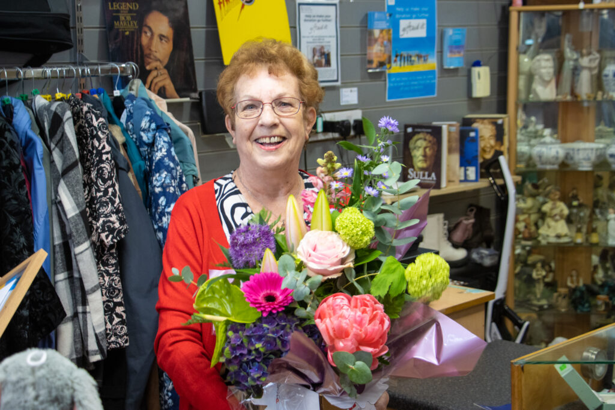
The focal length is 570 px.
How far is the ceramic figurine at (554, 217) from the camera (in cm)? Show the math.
Edge pixels: (552, 186), (554, 242)
Actual size ≈ 35.5 cm
Size in the image = sqrt((554 - 552)^2 + (242 - 186)^2) = 56 px
Distance from the camera = focal length * actual size / size in the image = 570 * 35.5 / 56 = 361.3 cm
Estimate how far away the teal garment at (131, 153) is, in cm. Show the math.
Edge pixels: (97, 89), (148, 206)
Actual size ≈ 42.1 cm
Size in the image = sqrt((148 - 97)^2 + (206 - 89)^2) = 128 px
Distance from the camera = focal length * actual size / size in the image = 570 * 42.1 / 128 = 187.5 cm
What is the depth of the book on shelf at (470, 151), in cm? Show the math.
Edge pixels: (469, 126), (469, 181)
Actual size ≈ 32.5 cm
Size in the image = 181 - 126 = 55 px
Distance from the camera = focal length * actual size / size in the image = 570 * 32.5 / 55 = 336.8 cm
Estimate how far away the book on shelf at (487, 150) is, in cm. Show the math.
Edge pixels: (484, 114), (484, 177)
Actual size ≈ 38.3 cm
Size in the image = 177 - 114 = 63 px
Distance from the camera = focal length * actual size / size in the image = 570 * 38.3 / 63 = 346.5 cm
